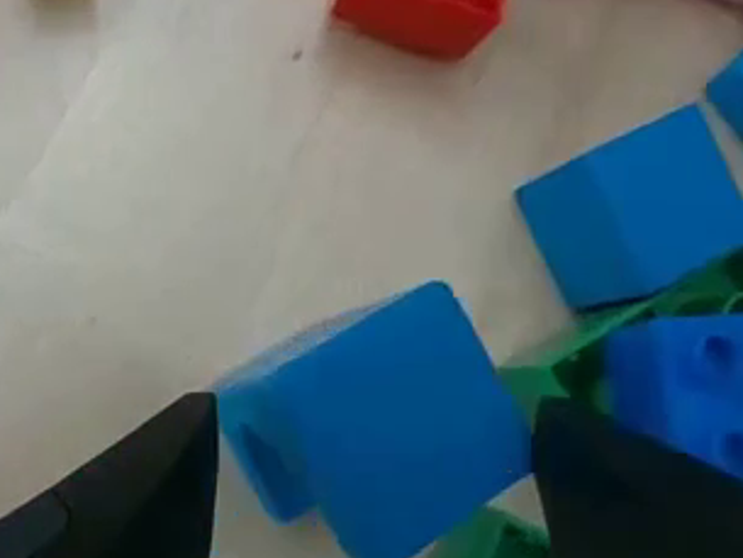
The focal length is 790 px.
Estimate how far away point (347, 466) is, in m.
0.10
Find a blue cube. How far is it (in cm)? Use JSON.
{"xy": [719, 388], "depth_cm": 13.5}
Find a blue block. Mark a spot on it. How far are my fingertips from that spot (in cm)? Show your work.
Where the fingertips would meet: pixel (357, 432), depth ≈ 11.0 cm
Blue block: pixel (637, 215), depth ≈ 15.1 cm
Forward = object depth - fingertip depth = 15.1 - 11.0 = 4.1 cm
Right of the fingertips ≈ 5.8 cm
Down from the fingertips ≈ -3.4 cm
Total distance = √(forward² + right² + down²) = √(4.1² + 5.8² + (-3.4)²) = 7.9 cm
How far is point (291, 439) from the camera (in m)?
0.10
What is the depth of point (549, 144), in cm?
18.2
